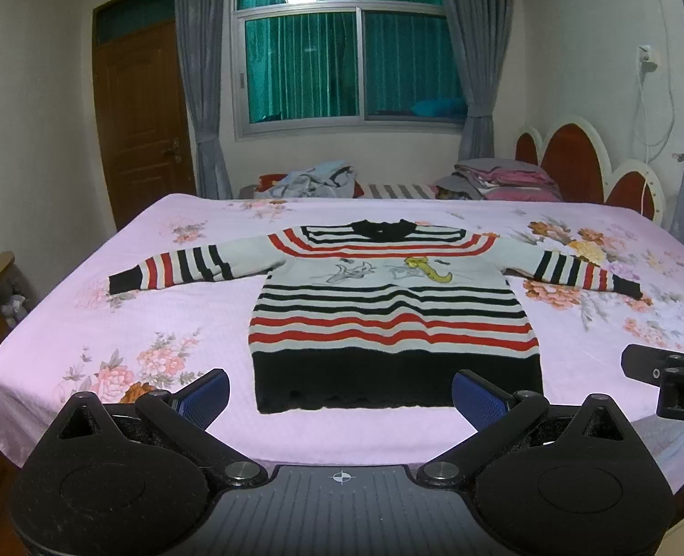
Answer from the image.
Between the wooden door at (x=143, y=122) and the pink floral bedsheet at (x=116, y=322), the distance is 226 centimetres.
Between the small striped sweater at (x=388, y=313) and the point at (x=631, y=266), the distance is 67 centimetres.
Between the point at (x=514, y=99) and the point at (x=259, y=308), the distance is 244 centimetres.
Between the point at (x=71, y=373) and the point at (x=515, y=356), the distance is 63 centimetres.
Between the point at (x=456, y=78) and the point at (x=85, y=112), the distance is 286 centimetres.
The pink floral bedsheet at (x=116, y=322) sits 48 centimetres from the camera.
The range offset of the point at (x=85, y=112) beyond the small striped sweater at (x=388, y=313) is 139 centimetres.
